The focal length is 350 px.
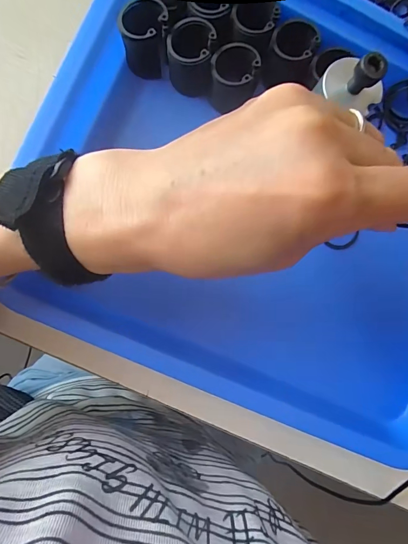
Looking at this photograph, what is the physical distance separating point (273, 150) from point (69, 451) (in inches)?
8.28

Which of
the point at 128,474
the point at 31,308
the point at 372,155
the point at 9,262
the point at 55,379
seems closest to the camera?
the point at 372,155

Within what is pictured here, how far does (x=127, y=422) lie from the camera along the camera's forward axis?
1.015 ft

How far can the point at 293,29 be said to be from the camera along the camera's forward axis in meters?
0.268

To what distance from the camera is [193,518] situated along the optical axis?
8.30 inches

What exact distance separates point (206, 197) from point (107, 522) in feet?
0.565

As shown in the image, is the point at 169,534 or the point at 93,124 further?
the point at 93,124

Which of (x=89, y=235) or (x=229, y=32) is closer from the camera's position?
(x=89, y=235)

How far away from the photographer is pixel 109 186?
0.144m

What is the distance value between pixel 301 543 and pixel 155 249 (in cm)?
22.5

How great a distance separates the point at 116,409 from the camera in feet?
1.092

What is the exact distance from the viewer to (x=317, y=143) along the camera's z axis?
0.344ft

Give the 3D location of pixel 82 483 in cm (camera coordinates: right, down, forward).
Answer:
(-6.6, 11.5, 18.9)

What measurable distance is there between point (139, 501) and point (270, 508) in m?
0.101

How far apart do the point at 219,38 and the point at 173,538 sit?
0.330 meters

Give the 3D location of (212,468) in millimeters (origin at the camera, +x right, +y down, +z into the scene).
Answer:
(6, 152, 270)

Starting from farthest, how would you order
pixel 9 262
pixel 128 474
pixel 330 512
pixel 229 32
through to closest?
pixel 330 512 → pixel 229 32 → pixel 128 474 → pixel 9 262

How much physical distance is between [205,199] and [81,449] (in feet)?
0.601

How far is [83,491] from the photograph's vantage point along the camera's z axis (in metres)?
0.186

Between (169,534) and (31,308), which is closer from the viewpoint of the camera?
(169,534)

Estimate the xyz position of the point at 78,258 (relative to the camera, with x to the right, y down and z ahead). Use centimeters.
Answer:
(-5.4, -0.6, 15.0)

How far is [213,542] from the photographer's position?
203 mm

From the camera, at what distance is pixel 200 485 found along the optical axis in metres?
0.243
